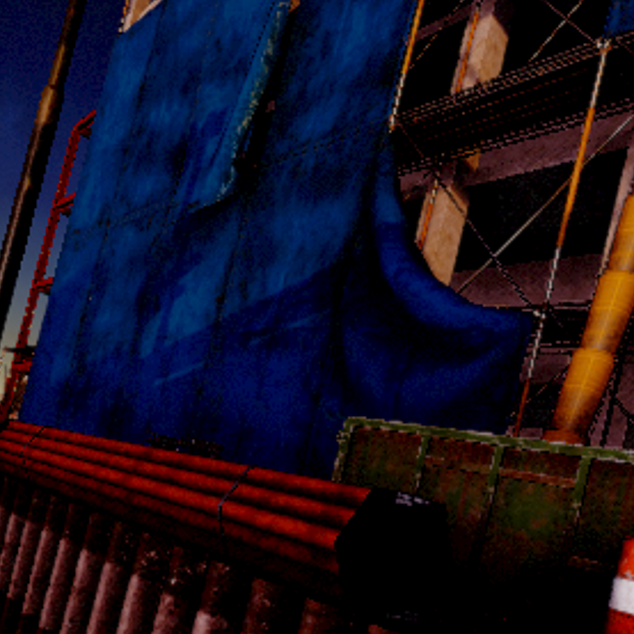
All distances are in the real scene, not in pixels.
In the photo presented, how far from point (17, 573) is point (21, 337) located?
94.0 feet

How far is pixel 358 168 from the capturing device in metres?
15.4

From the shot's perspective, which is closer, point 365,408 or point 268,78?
point 365,408

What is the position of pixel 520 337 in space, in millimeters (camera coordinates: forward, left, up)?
(11246, -2770, -396)

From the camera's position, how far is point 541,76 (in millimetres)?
13002

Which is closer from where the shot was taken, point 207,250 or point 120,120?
point 207,250

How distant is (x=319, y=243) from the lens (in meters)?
15.5

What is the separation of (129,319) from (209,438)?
20.8 ft

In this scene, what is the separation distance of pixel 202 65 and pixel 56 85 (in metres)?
10.7

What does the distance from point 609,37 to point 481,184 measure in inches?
159

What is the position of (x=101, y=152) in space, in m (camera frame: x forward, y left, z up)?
(26.68, 7.84, 5.78)

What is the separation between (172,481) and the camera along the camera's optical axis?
5.90 meters

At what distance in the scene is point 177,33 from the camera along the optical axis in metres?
24.6

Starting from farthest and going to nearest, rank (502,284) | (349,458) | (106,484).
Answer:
(502,284), (349,458), (106,484)

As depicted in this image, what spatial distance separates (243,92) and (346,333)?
7.95 metres

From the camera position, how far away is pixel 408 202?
1728 centimetres

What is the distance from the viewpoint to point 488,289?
65.0ft

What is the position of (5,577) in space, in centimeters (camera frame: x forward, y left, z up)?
(743, 349, -291)

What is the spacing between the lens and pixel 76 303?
24.3 m

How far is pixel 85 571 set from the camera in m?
6.10

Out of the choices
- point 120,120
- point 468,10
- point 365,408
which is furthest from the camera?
point 120,120

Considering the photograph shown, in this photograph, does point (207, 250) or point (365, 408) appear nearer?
point (365, 408)

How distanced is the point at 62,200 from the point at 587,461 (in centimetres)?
3148
